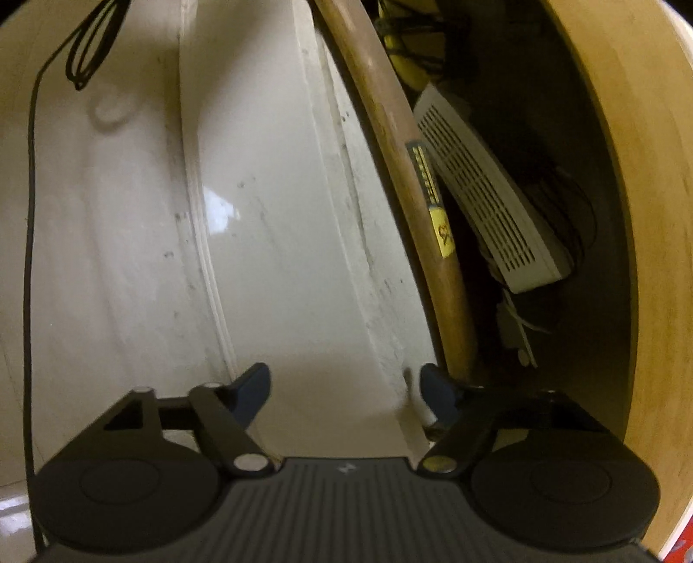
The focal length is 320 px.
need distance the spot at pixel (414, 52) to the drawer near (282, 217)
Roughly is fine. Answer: 15 centimeters.
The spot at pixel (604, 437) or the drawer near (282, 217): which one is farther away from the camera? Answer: The drawer near (282, 217).
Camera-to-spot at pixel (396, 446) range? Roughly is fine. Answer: 16 centimeters.
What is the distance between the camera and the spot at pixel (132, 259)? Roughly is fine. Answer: 23 centimeters.
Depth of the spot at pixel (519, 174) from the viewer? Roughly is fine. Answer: 17 centimeters.
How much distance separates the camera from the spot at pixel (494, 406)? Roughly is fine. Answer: 8 centimeters.
